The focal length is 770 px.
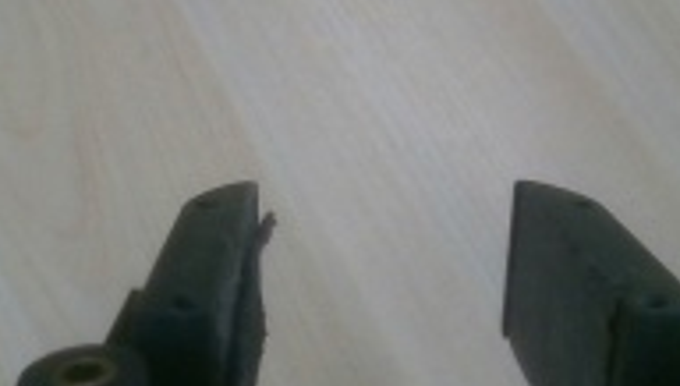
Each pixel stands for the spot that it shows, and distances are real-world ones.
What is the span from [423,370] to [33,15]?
0.135 meters

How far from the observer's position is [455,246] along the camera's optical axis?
0.575 ft

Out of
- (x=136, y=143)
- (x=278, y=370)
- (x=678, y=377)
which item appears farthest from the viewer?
(x=136, y=143)

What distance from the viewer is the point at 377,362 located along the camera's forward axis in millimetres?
167

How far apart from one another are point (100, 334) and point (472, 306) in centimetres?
8.2

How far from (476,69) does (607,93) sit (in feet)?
0.104

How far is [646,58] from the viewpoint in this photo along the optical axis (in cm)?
19.0

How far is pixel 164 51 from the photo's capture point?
0.641 ft

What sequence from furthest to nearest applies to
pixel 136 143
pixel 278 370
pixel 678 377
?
pixel 136 143, pixel 278 370, pixel 678 377

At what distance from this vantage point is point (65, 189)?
7.18 inches

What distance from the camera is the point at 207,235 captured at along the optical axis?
0.291 feet

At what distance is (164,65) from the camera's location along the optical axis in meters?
0.194

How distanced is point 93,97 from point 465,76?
0.093 m

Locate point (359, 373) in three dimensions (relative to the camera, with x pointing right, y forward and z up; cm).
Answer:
(0.4, 16.6, -3.9)

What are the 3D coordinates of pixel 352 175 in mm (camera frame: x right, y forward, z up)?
(3, 182, 4)

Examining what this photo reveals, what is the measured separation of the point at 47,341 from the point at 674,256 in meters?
0.140

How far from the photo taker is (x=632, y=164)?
18.1cm

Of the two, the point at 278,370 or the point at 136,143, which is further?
the point at 136,143

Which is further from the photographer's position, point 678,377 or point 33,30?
point 33,30

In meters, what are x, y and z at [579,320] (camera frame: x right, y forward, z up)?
(0.025, 0.081, -0.013)

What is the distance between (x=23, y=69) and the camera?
19.5 cm

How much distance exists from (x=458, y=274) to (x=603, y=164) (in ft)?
0.143

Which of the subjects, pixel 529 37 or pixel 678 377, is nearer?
pixel 678 377
